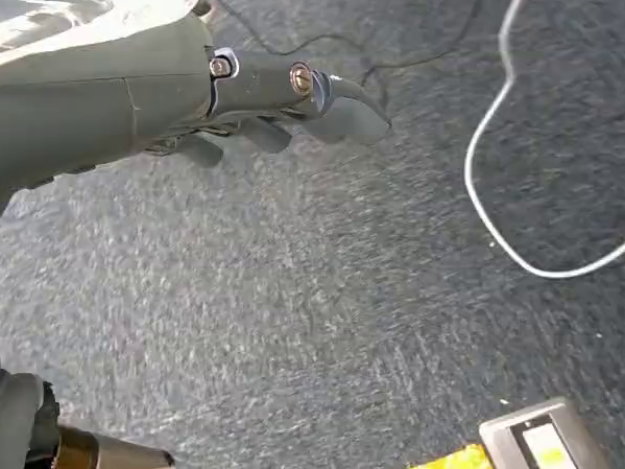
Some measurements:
**Question:** Less than 100 centimeters from the camera: is that where the surface at (602, 44) is?
**Answer:** Yes

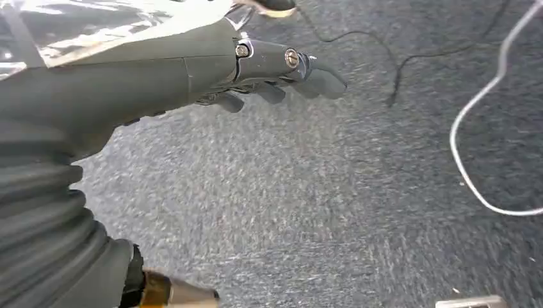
**Question:** Less than 41 centimeters from the camera: is that where the surface at (527, 152) is?
**Answer:** No

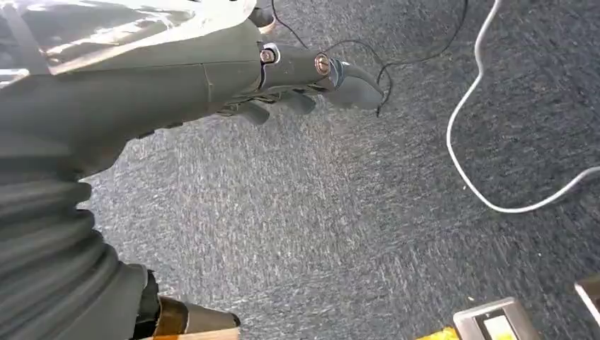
**Question:** Less than 40 centimeters from the camera: is that where the surface at (278, 226) is?
**Answer:** No

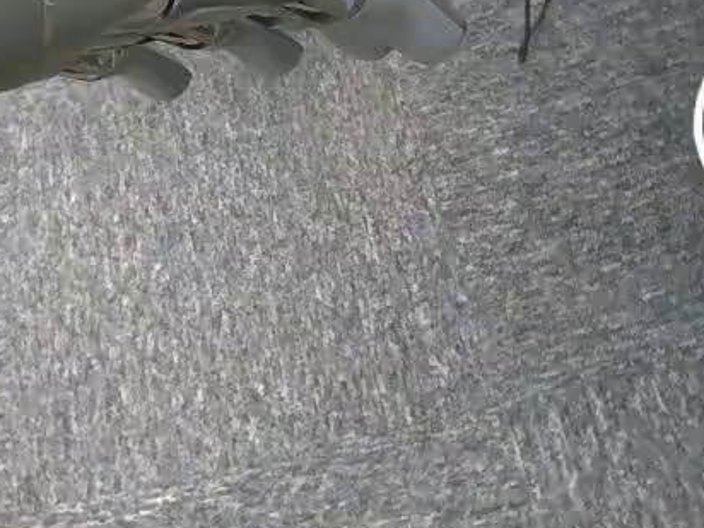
**Question:** Less than 28 centimeters from the camera: is that where the surface at (431, 275) is?
**Answer:** No

